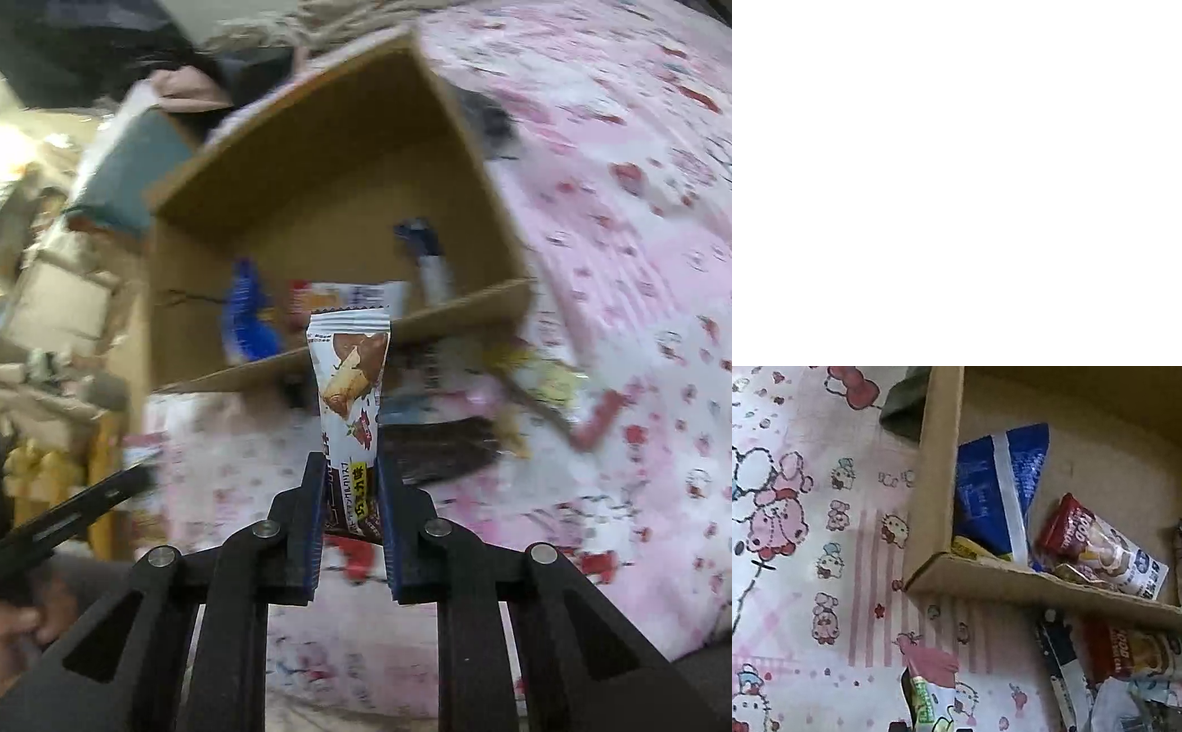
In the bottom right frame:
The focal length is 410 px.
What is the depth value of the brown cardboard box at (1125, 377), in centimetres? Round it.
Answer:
27 centimetres
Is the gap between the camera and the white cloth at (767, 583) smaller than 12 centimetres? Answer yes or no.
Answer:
no
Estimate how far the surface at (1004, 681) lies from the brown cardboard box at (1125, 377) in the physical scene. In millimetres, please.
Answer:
235 millimetres
